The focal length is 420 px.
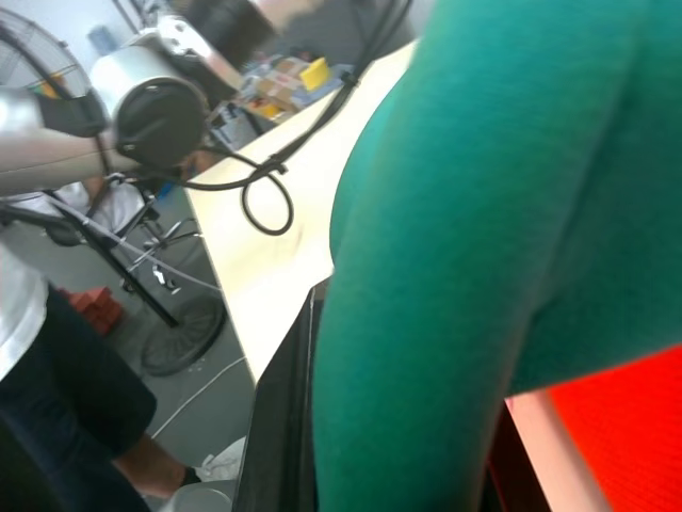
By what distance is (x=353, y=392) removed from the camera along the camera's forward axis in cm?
5.3

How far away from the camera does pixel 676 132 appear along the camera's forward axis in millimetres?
51

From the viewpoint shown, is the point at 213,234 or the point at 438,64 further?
the point at 213,234

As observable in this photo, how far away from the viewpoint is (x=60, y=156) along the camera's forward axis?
281 millimetres

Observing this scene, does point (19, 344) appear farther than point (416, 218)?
Yes

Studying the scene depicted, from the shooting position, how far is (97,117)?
27.6 cm

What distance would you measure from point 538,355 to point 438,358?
2.1 cm

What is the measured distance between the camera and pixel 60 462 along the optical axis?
600mm

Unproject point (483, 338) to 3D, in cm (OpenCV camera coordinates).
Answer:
(1.8, 1.0, 5.0)

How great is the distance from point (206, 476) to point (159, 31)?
1017 millimetres

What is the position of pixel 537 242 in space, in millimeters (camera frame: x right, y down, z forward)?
(23, -2, 48)

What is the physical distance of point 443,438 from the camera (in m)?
0.05

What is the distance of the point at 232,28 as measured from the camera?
27.3 cm

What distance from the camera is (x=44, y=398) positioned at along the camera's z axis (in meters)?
0.60

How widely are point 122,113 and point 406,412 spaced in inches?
11.40

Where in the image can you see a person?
[63, 404]

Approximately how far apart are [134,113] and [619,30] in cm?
28.4
